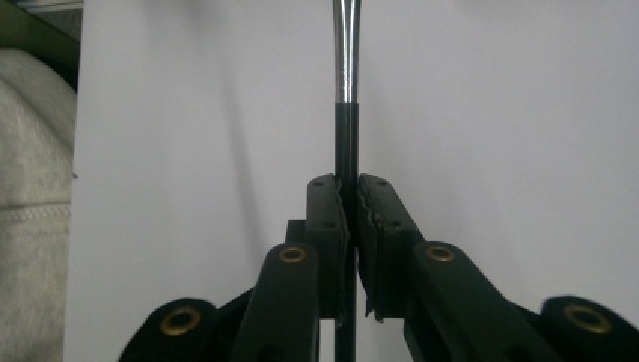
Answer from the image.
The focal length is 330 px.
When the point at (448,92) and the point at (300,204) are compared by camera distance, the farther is the point at (448,92).
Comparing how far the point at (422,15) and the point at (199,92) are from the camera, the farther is the point at (422,15).
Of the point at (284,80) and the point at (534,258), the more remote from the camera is the point at (284,80).
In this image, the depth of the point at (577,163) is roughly 7.9 inches.
